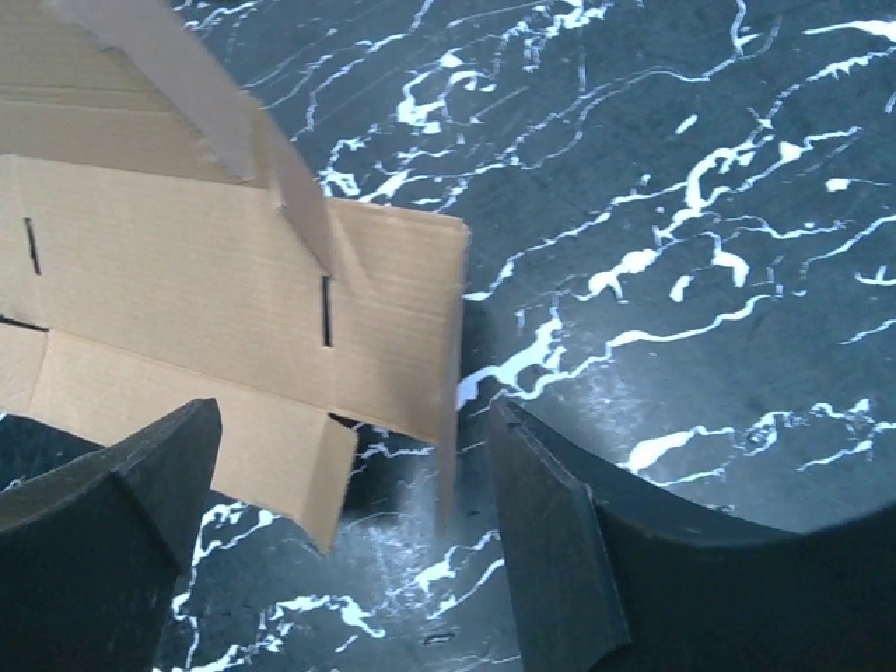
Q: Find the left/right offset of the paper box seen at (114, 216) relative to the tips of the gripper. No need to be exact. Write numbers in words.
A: Four inches to the left.
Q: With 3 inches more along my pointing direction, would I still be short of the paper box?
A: Yes.
